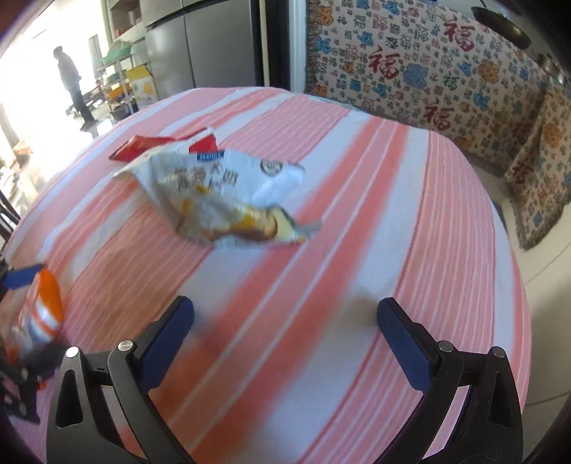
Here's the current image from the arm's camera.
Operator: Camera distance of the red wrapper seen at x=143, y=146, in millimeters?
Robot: 165
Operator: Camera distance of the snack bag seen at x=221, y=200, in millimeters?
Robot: 104
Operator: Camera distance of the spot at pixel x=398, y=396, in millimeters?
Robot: 77
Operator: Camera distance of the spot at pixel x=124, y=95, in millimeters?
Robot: 1094
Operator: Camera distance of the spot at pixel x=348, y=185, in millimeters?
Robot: 158
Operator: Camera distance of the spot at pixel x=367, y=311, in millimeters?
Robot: 106
